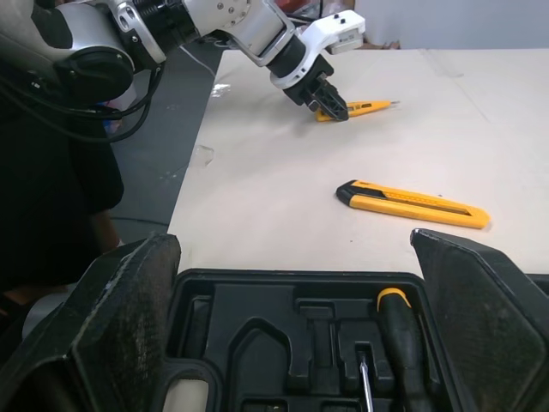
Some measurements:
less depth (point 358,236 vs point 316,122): Point 358,236
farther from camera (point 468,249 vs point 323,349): Point 323,349
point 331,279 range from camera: 242 millimetres
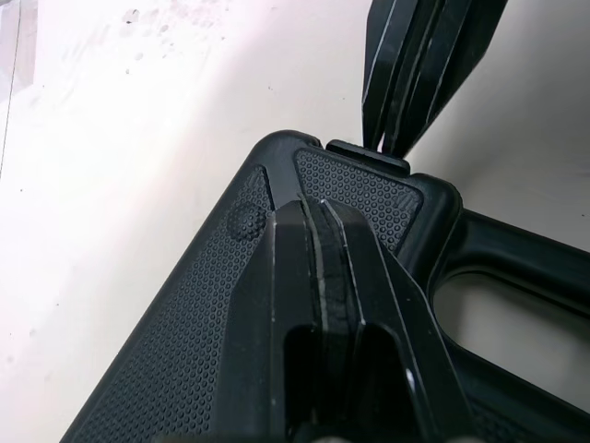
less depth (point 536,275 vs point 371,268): Point 371,268
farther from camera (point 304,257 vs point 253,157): Point 253,157
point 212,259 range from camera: 116 millimetres
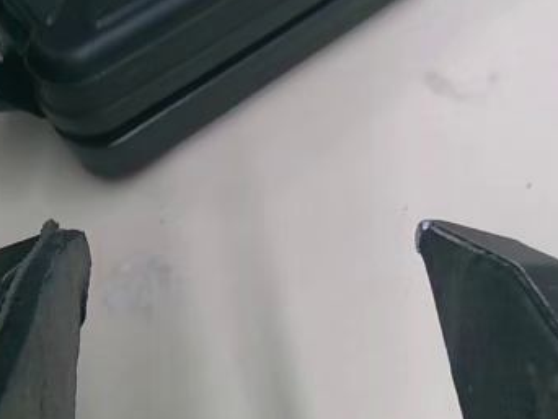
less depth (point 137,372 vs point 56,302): Point 56,302
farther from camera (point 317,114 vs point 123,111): Point 317,114
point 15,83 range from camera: 188 millimetres
